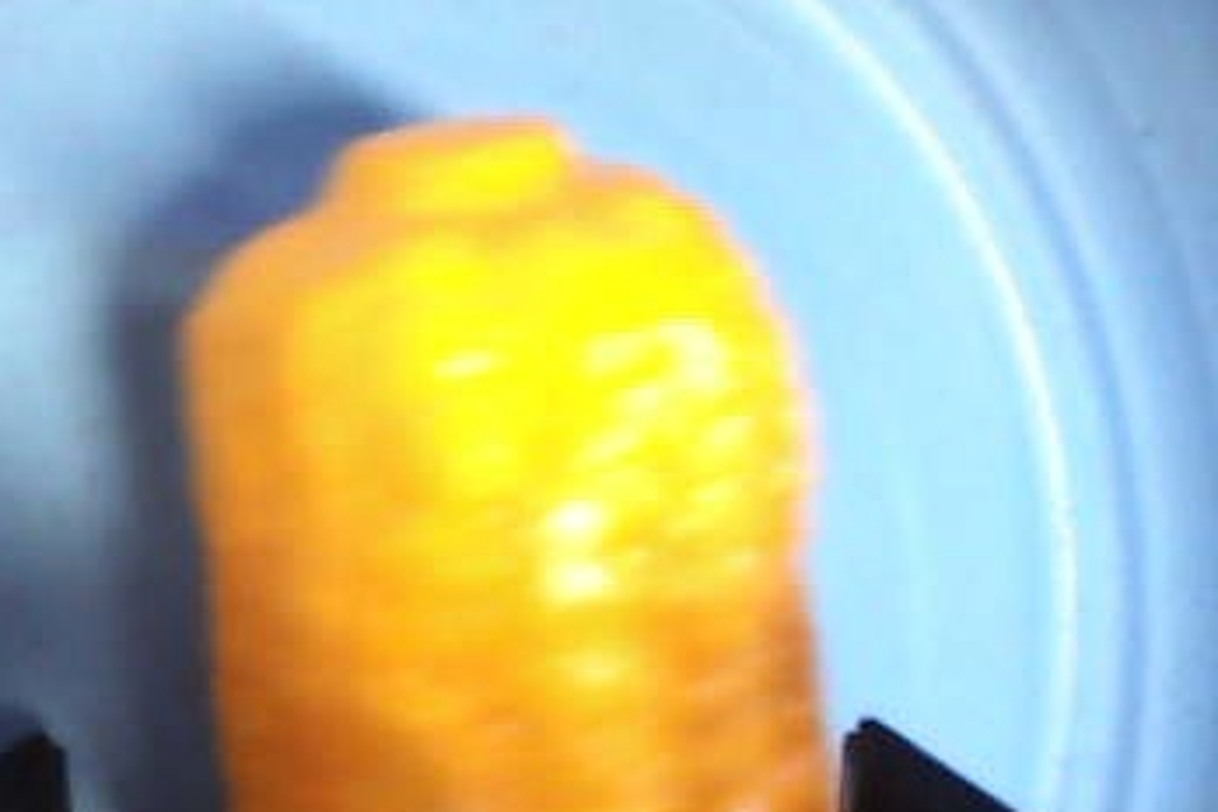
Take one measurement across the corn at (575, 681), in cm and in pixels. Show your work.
Real span: about 4.2 cm
Opposite edges: (223, 721), (811, 655)
Span in pixels = sqrt((811 - 223)^2 + (721 - 655)^2) = 592 px
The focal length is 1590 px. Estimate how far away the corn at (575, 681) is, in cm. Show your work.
Depth = focal length * real span / span in pixels = 1590 * 4.2 / 592 = 11.3 cm
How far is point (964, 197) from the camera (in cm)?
17.8
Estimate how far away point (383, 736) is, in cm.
10.5
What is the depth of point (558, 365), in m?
0.106
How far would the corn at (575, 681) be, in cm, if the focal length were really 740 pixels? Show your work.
Depth = focal length * real span / span in pixels = 740 * 4.2 / 592 = 5.2 cm
